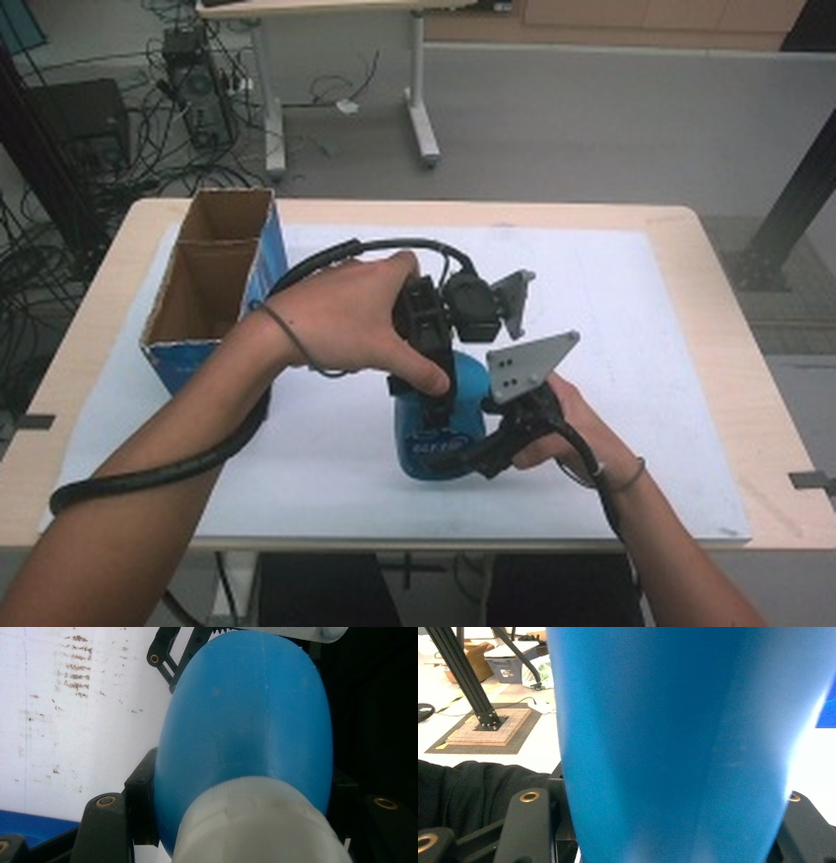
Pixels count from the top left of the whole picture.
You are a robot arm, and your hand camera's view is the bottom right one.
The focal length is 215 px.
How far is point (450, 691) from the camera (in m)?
2.073
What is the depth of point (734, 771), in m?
0.048
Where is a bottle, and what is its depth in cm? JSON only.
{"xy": [679, 740], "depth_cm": 4.4}
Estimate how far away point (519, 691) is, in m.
2.014
